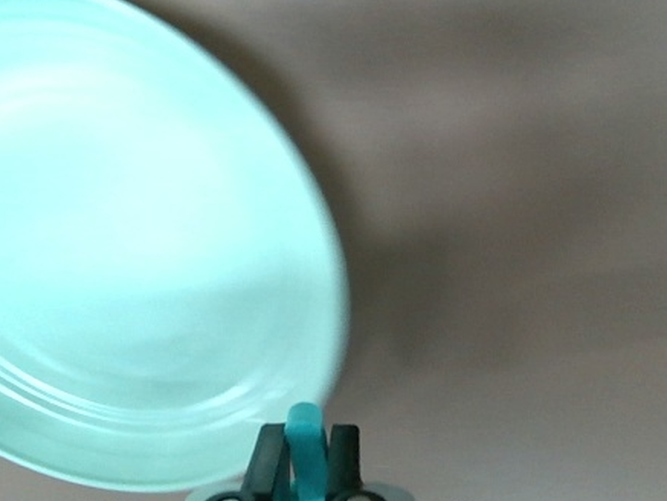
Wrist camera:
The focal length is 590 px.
Operator: How much more depth does the plate at x=81, y=228 have than the spot at x=531, y=86? Use a full sentence.
Robot: The plate at x=81, y=228 is more remote from the camera than the spot at x=531, y=86 by 0.04 metres.
Operator: which of the spot at x=531, y=408 and the spot at x=28, y=110 does the camera see from farther away
Use a full sentence.
Robot: Comparing the spot at x=28, y=110 and the spot at x=531, y=408, the more distant object is the spot at x=531, y=408.
Operator: Estimate depth: the spot at x=580, y=116. Use a full sentence.
Robot: The camera is separated from the spot at x=580, y=116 by 0.17 metres.
